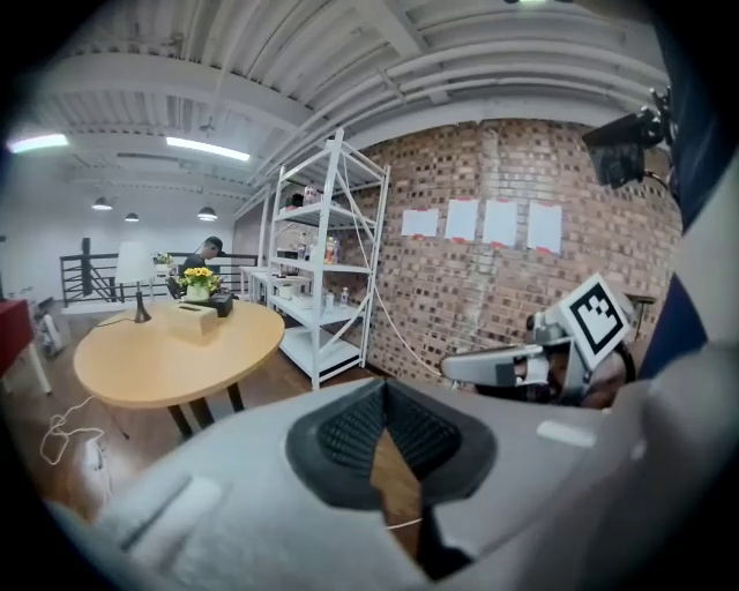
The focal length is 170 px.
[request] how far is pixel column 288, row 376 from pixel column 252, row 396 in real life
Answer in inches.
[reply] 14.0 inches
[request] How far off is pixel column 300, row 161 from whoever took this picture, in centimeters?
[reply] 216.3 centimeters
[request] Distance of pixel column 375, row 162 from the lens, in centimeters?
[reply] 143.4 centimeters
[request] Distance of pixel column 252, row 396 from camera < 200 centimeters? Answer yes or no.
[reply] Yes
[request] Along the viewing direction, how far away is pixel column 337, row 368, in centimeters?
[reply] 142.7 centimeters
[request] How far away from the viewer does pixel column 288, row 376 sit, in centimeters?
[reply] 132.9 centimeters
